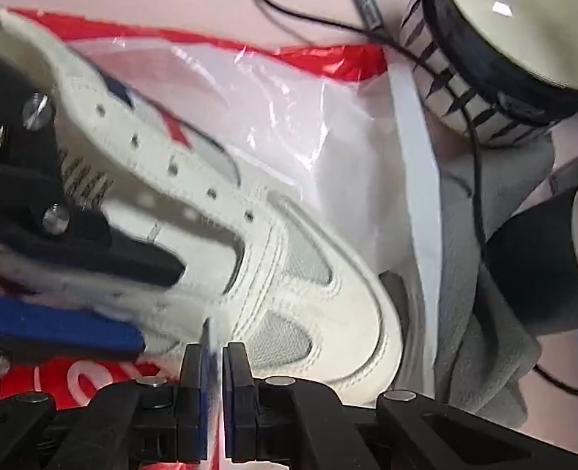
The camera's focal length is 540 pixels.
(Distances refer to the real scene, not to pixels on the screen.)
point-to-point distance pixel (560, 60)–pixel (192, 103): 21.3 cm
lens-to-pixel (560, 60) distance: 28.2 cm
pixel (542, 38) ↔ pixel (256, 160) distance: 19.4 cm
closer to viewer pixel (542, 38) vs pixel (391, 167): pixel (391, 167)
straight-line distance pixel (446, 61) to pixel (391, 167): 6.4 cm
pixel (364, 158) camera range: 26.7 cm
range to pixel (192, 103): 24.9 cm
